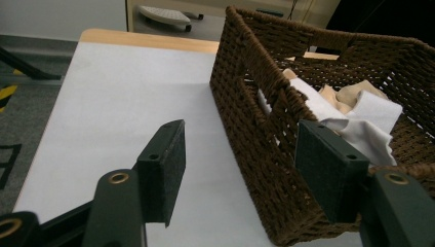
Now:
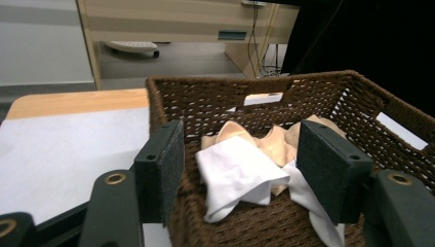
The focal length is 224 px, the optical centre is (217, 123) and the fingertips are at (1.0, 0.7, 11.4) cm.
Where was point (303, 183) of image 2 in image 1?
[359, 132]
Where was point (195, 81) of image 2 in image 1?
[268, 19]
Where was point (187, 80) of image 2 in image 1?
[261, 16]
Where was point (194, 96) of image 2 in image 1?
[262, 36]
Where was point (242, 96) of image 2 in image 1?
[305, 45]
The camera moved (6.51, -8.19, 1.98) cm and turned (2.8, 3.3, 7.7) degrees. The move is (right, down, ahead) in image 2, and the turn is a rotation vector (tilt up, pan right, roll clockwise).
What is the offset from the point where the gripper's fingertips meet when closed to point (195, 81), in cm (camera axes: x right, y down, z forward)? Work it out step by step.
In image 1: (268, 19)
Lens distortion: small
Corrected for the turn = (268, 19) rotated by (-2.8, -3.3, -7.7) degrees = (241, 28)
Shift in y = 28 - 81 = -53 px
Pixels from centre = 28 - 123 = -95 px
Depth = (focal length * move down - pixels from centre * move ahead) / shift = (224 * (-8.19) - (-95) * 1.98) / (-53) = (-1834.56 - (-188.1)) / (-53) = -1646.46 / (-53) = 31.1 cm
Right of the camera = (x - centre x) * depth / focal length = (195 - 217) * 31.1 / 224 = -3.1 cm
Down from the camera = (y - centre y) * depth / focal length = (81 - 123) * 31.1 / 224 = -5.8 cm
From the fingertips = (right, down, depth) - fingertips = (-3.1, -5.8, 31.1) - (1.0, 0.7, 11.4) = (-4.1, -6.5, 19.7) cm
Would closing now pinch that exact spot? no
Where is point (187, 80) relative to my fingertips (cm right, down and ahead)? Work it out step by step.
In image 1: (261, 16)
Lens distortion: small
Corrected for the turn = (261, 16) rotated by (-2.8, -3.3, -7.7) degrees = (233, 26)
Shift in y = 26 - 80 = -54 px
Pixels from centre = 26 - 123 = -97 px
Depth = (focal length * move down - pixels from centre * move ahead) / shift = (224 * (-8.19) - (-97) * 1.98) / (-54) = (-1834.56 - (-192.06)) / (-54) = -1642.5 / (-54) = 30.4 cm
Right of the camera = (x - centre x) * depth / focal length = (187 - 217) * 30.4 / 224 = -4.1 cm
Down from the camera = (y - centre y) * depth / focal length = (80 - 123) * 30.4 / 224 = -5.8 cm
From the fingertips = (right, down, depth) - fingertips = (-4.1, -5.8, 30.4) - (1.0, 0.7, 11.4) = (-5.1, -6.5, 19.0) cm
Would closing now pinch that exact spot? no
